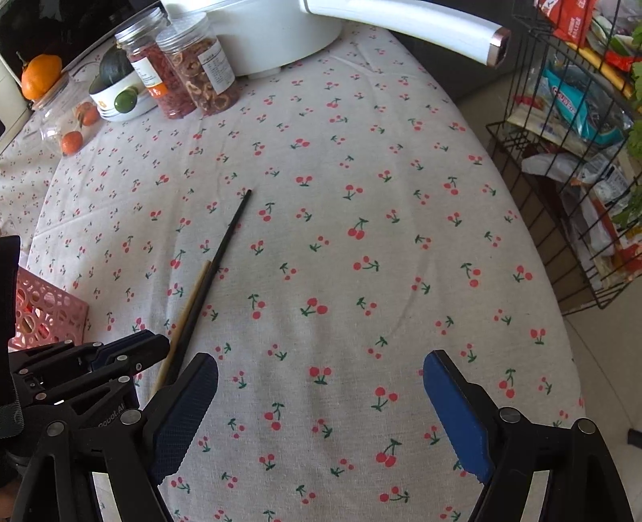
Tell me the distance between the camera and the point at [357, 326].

0.187 m

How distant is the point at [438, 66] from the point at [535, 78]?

0.296 m

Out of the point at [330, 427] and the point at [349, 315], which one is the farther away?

the point at [349, 315]

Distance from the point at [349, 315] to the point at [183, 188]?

0.200 m

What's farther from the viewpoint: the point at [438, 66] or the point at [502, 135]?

the point at [438, 66]

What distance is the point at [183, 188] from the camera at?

0.260 m

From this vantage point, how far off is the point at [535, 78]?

0.268 m

